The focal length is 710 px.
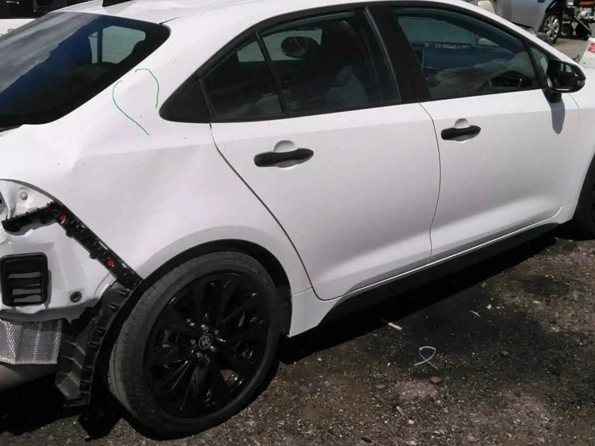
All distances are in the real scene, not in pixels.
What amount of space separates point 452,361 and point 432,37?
5.31 feet

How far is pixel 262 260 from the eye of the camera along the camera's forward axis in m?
2.90

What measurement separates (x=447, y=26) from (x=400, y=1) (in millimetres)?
439

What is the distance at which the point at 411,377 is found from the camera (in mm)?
3366

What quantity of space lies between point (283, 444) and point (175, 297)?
793mm

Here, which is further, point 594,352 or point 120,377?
point 594,352

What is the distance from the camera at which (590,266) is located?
14.9ft

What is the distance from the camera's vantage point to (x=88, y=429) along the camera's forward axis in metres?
2.95

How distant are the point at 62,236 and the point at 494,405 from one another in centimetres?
198

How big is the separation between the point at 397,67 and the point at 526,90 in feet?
3.10

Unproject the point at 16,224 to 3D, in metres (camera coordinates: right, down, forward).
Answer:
(-0.91, 0.01, 2.23)

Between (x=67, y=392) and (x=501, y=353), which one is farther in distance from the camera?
(x=501, y=353)

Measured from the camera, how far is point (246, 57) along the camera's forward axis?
9.31 ft

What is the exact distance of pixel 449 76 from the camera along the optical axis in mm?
3613

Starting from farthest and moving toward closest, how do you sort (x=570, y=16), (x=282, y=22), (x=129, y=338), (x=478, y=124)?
(x=570, y=16), (x=478, y=124), (x=282, y=22), (x=129, y=338)

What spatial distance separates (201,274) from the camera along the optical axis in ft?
8.64

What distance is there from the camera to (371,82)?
3231mm

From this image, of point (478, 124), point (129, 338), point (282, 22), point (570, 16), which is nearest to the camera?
point (129, 338)

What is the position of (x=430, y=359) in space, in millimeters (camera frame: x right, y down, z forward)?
(632, 650, 3512)

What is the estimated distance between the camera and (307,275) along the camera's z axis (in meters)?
3.07

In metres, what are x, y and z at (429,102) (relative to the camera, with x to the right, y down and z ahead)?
(0.62, -0.57, 3.38)

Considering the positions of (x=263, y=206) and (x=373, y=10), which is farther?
(x=373, y=10)

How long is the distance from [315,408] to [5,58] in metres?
2.11
